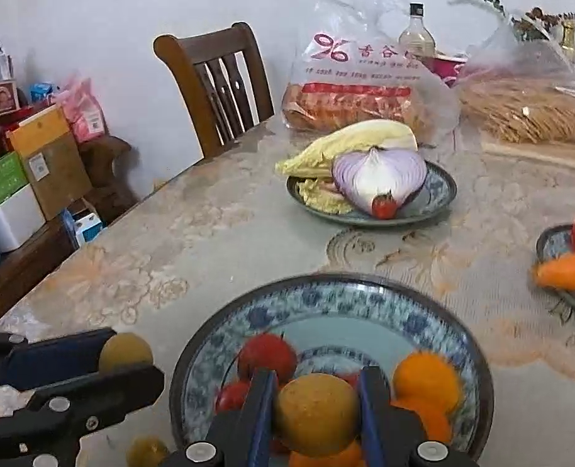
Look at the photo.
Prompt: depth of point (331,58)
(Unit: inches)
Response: Roughly 23.0 in from the viewpoint.

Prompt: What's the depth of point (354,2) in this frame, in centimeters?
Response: The depth is 75.3 cm.

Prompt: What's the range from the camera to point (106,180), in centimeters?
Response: Somewhere near 162.1 cm.

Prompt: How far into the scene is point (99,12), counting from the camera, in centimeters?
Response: Its depth is about 130.7 cm.

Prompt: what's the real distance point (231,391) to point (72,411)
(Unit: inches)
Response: roughly 4.1 in

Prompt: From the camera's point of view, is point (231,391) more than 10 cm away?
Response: Yes

